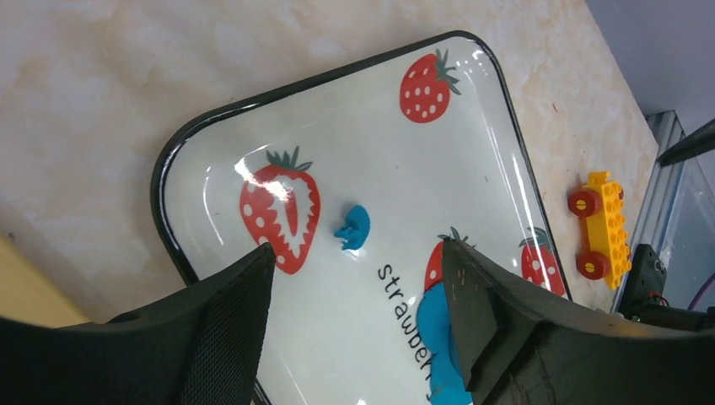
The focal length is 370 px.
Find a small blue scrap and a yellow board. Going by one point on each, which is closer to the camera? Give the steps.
Small blue scrap: at (353, 232), depth ≈ 22.5 cm
Yellow board: at (35, 304), depth ≈ 14.5 cm
Compare the depths: 14.5 < 22.5
Closer to the camera: yellow board
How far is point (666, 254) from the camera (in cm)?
48.1
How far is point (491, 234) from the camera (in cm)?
29.7
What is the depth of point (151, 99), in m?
0.171
